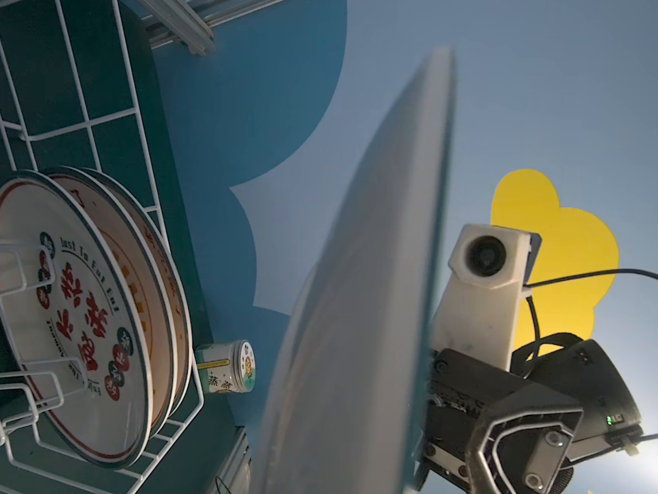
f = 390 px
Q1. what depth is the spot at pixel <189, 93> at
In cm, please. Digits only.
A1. 70.2

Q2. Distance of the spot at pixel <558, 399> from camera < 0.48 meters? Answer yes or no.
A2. yes

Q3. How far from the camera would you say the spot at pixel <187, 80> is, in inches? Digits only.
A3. 27.6

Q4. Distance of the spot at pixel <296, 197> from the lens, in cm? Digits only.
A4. 72.5

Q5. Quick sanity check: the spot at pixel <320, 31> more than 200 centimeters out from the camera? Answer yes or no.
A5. no

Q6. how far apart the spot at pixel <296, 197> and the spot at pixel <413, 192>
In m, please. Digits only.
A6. 0.657

